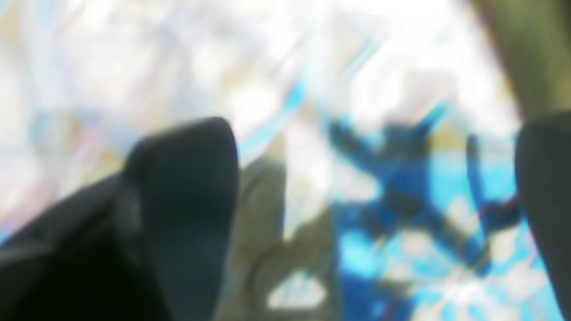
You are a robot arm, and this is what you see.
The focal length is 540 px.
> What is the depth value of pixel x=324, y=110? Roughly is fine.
19 centimeters
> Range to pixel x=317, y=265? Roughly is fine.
20 centimeters
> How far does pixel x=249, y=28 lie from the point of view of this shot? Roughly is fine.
19 centimeters
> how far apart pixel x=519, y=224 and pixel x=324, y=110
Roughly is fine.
8 centimeters
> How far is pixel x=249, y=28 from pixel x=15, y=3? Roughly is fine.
7 centimeters
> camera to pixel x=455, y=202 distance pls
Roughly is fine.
19 centimeters
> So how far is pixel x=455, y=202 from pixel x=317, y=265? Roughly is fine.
6 centimeters
